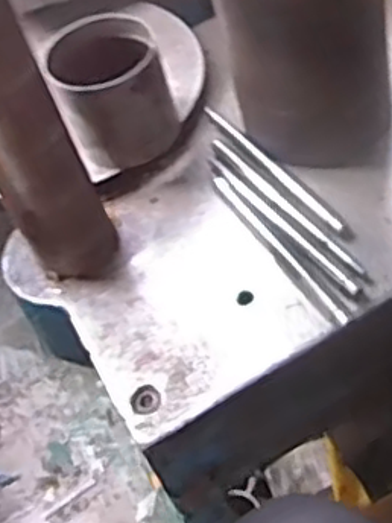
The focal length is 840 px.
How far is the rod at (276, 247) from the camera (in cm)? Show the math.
Endpoints: (213, 178), (347, 322)
True size: about 15.2 cm
Size in the image = sqrt((347 - 213)^2 + (322 - 178)^2) = 197 px
Distance = focal length * true size / size in the image = 840 * 15.2 / 197 = 64.8 cm
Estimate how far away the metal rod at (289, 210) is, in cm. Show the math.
Endpoints: (211, 143), (366, 282)
True size: about 16.8 cm
Size in the image = sqrt((366 - 211)^2 + (282 - 143)^2) = 208 px
Distance = focal length * true size / size in the image = 840 * 16.8 / 208 = 67.8 cm
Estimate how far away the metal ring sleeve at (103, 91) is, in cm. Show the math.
Endpoints: (85, 17), (143, 164)
True size: about 13.1 cm
Size in the image = sqrt((143 - 85)^2 + (164 - 17)^2) = 158 px
Distance = focal length * true size / size in the image = 840 * 13.1 / 158 = 69.6 cm
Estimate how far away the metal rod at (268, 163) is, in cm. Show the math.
Endpoints: (205, 111), (348, 232)
True size: about 15.8 cm
Size in the image = sqrt((348 - 205)^2 + (232 - 111)^2) = 187 px
Distance = focal length * true size / size in the image = 840 * 15.8 / 187 = 71.0 cm
